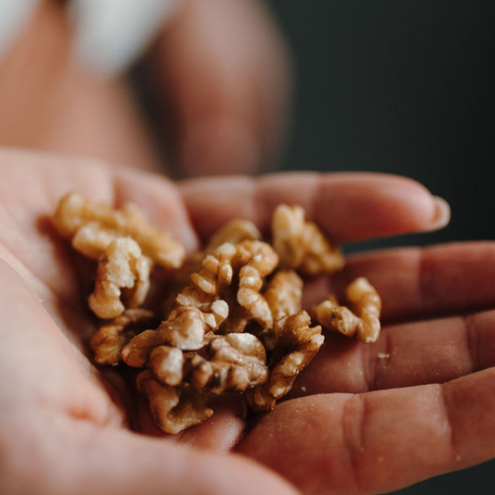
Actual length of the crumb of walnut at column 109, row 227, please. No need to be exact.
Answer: It comes to about 3cm.
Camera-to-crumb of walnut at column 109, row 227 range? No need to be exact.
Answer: Somewhere near 25cm.
